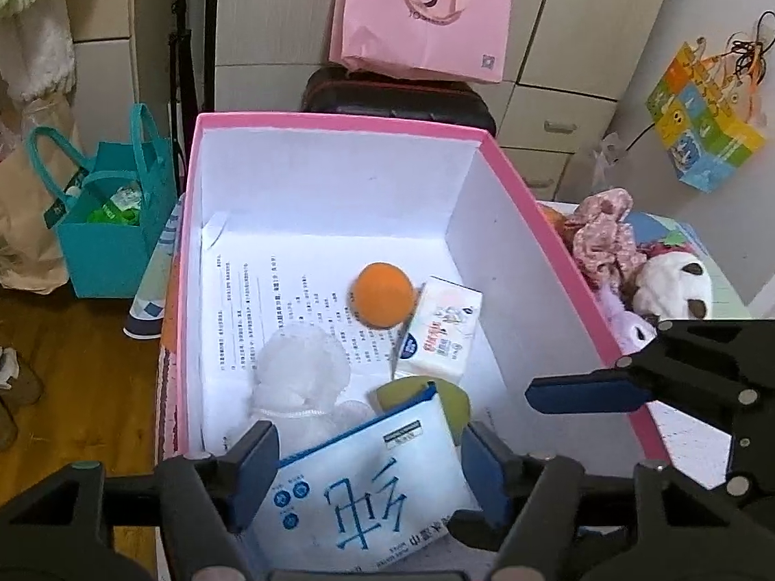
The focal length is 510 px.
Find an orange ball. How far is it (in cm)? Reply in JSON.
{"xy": [383, 294], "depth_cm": 33.2}
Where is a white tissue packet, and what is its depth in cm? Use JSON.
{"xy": [442, 328], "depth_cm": 33.2}
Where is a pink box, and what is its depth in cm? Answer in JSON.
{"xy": [557, 246], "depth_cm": 27.8}
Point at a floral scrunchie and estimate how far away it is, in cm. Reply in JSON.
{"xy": [606, 231], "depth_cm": 40.4}
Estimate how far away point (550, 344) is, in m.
0.287
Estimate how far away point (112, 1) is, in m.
0.827
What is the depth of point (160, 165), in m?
0.942
